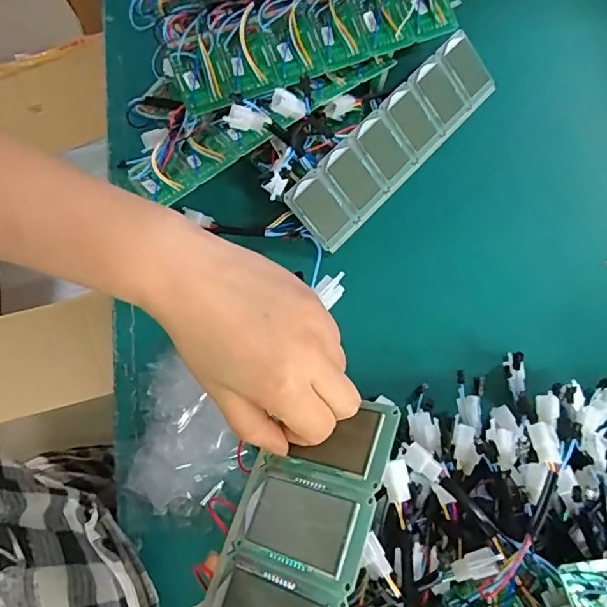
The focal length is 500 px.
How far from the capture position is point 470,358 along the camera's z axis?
0.519 metres

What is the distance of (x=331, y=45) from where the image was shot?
20.55 inches

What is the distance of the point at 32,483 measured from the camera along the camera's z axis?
0.357 meters

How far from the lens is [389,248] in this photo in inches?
21.24

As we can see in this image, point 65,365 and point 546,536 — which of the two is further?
point 65,365

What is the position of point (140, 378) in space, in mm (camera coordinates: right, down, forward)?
(-163, 75, 502)

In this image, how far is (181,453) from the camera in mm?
471

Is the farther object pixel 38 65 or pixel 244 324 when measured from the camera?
pixel 38 65

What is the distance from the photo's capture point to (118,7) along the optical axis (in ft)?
2.008

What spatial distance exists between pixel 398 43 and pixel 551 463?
0.428 metres

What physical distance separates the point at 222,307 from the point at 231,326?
1.2 centimetres

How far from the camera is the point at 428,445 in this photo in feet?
1.449

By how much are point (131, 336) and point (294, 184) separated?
9.02 inches

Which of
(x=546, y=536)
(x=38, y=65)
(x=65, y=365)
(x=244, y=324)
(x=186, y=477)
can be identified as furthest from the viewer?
(x=38, y=65)

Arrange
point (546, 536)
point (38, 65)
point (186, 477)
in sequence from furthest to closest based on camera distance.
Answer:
point (38, 65)
point (186, 477)
point (546, 536)

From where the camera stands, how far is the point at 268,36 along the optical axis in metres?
0.518

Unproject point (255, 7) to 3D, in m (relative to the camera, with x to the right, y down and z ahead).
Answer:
(-0.049, -0.303, 0.515)

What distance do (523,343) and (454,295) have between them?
0.090 metres

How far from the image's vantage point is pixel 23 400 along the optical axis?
0.987 m

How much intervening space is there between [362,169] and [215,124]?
16.0 cm

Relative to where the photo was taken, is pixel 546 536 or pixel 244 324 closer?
pixel 244 324

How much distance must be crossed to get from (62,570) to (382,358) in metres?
0.327

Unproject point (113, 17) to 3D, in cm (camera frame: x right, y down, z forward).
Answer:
(-22.8, -34.4, 60.5)
